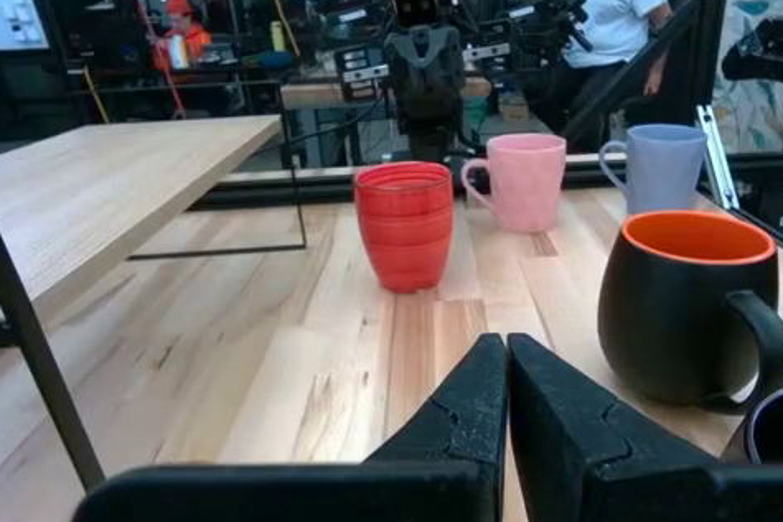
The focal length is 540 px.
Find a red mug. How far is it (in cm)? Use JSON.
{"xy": [404, 191], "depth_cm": 43.2}
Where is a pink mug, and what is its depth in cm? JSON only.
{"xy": [525, 162], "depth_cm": 56.4}
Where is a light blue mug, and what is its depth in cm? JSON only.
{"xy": [665, 147], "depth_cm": 58.0}
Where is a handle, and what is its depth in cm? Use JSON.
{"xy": [770, 331], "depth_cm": 26.0}
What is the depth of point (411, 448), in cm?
6.1
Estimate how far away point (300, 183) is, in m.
0.758
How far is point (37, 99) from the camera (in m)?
3.645
